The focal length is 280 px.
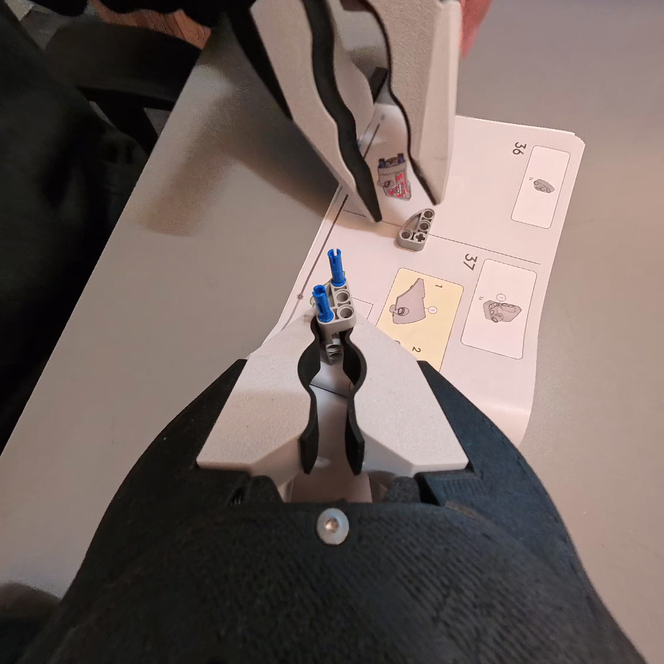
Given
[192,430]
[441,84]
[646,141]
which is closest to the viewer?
[192,430]

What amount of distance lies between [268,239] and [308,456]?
0.460 feet

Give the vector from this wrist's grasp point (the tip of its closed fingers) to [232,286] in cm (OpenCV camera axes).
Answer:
(-6.1, -1.3, 1.8)

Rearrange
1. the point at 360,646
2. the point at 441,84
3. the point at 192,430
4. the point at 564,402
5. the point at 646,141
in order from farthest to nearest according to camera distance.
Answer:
the point at 646,141, the point at 564,402, the point at 441,84, the point at 192,430, the point at 360,646

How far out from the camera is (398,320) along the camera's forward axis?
0.495 feet

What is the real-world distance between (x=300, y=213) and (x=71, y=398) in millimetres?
176

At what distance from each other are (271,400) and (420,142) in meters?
0.12

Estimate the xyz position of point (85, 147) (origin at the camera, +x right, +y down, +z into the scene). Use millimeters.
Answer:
(-181, -136, 205)

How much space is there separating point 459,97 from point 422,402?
21.7 centimetres

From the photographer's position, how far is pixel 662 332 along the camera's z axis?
0.438ft

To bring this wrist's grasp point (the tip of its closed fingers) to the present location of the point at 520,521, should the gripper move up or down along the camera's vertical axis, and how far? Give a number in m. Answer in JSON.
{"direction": "down", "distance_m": 0.051}

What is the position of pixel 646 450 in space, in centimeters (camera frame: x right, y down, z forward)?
(13.7, 5.2, 12.2)

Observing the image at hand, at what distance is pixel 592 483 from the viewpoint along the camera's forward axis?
121 millimetres

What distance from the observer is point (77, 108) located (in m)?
0.20

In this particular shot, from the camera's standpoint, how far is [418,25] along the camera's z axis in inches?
3.72

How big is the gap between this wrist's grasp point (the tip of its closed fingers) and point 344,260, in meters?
0.03

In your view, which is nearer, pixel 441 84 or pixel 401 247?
pixel 441 84

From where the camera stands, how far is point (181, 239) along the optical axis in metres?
0.18

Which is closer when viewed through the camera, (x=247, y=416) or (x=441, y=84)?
(x=247, y=416)

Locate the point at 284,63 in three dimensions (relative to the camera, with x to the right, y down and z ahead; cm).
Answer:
(-2.1, -11.9, 12.4)

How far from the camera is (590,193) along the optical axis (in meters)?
0.16

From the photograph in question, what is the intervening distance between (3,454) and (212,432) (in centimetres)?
18.5

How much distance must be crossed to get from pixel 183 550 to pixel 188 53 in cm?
42.3

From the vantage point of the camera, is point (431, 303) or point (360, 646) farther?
point (431, 303)

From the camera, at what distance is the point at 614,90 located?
0.17 meters

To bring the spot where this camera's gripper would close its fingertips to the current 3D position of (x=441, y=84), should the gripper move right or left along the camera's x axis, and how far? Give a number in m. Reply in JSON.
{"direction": "right", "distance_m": 0.040}

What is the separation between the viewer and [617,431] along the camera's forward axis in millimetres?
125
